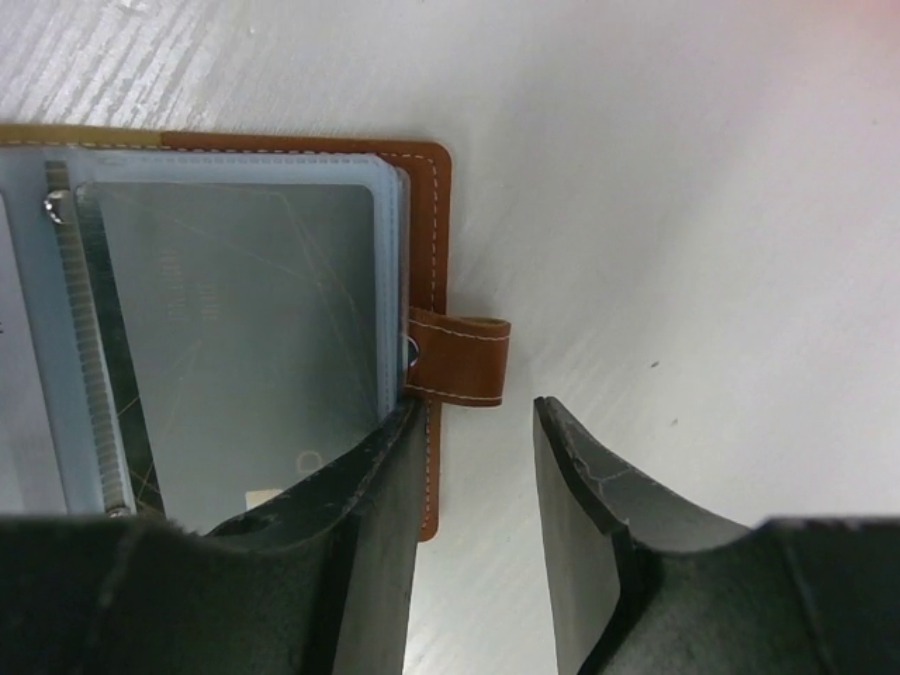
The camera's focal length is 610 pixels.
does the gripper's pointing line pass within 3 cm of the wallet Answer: No
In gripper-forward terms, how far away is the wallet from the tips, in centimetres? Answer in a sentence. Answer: The approach-axis offset between the TCP and the wallet is 0.9 cm.
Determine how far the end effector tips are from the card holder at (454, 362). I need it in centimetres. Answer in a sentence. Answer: From the fingertips, the distance to the card holder comes to 1.5 cm.
